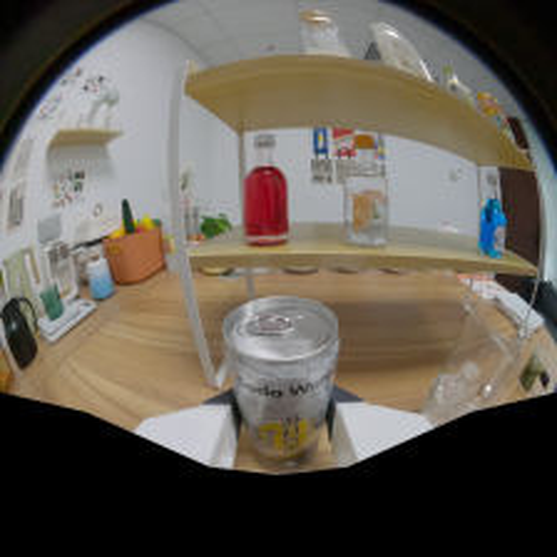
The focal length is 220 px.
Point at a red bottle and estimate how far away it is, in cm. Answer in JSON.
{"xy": [264, 187], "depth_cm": 16.2}
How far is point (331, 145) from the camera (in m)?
1.629
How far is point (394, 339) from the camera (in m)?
0.293
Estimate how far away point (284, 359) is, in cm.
7.8
